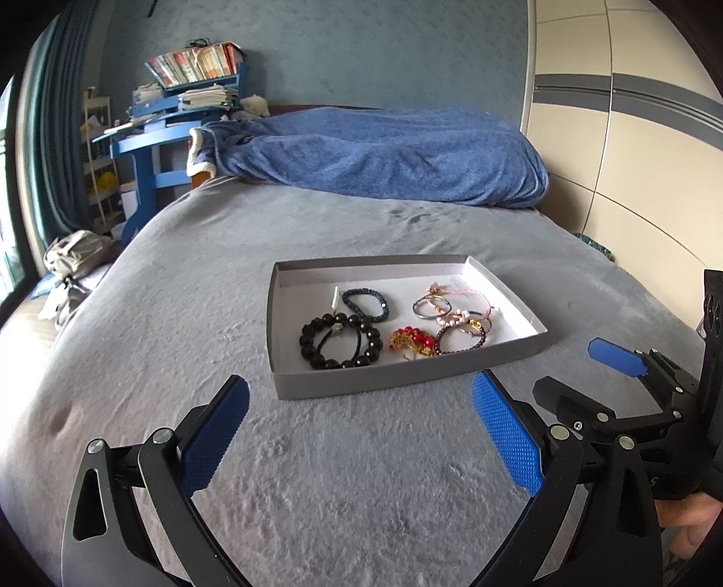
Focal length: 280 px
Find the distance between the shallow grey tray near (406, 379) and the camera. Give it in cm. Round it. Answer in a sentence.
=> The depth of the shallow grey tray near (406, 379) is 23 cm.
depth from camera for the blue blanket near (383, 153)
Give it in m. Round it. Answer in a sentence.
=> From the viewpoint of this photo, the blue blanket near (383, 153) is 0.88 m away.
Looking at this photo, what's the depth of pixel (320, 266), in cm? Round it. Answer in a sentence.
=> The distance from the camera to pixel (320, 266) is 36 cm.
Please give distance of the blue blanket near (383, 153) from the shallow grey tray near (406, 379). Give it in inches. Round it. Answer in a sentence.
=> The 3D distance between the blue blanket near (383, 153) and the shallow grey tray near (406, 379) comes to 34 in.
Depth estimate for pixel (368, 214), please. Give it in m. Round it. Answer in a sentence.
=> Relative to the camera, pixel (368, 214) sits at a depth of 0.64 m.
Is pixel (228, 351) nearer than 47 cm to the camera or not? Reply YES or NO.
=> YES
